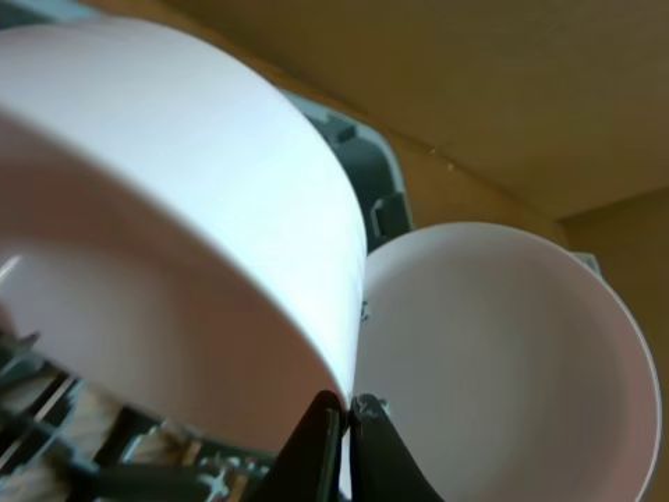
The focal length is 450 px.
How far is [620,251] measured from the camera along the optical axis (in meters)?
1.112

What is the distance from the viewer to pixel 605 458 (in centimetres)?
21.3

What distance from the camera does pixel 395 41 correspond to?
392 mm

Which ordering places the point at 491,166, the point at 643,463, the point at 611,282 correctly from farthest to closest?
the point at 611,282, the point at 491,166, the point at 643,463

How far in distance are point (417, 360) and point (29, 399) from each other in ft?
0.624

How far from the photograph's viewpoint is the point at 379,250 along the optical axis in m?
0.256

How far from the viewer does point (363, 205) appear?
309mm

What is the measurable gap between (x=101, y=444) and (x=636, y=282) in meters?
1.223

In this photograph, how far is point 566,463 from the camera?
0.223 m

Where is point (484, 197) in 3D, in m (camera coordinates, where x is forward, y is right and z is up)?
(0.742, 0.248, 0.089)

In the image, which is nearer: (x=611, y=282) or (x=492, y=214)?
(x=492, y=214)

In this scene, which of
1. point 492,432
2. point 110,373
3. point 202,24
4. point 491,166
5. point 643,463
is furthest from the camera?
point 491,166

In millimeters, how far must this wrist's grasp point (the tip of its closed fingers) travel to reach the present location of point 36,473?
166

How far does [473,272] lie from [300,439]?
198 mm

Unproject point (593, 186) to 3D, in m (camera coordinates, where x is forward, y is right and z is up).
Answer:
(0.925, 0.540, 0.135)

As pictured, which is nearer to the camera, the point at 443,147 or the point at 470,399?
the point at 470,399

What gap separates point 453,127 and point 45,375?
1.674ft

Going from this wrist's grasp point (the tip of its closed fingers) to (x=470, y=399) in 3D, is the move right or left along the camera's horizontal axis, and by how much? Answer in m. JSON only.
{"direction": "right", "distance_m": 0.076}

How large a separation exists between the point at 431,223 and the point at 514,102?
173 mm

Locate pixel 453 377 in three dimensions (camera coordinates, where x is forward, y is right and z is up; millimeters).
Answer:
(258, 69, -73)

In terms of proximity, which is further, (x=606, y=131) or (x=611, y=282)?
(x=611, y=282)

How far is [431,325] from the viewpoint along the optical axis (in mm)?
261

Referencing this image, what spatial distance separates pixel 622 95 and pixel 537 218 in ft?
1.517

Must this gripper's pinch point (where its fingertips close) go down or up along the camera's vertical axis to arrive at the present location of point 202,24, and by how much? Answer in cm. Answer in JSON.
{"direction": "up", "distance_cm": 20.6}

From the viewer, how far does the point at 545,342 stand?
0.777ft

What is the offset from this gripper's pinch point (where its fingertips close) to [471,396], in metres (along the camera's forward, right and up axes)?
(0.159, 0.076, -0.049)

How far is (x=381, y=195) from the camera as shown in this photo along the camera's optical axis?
303mm
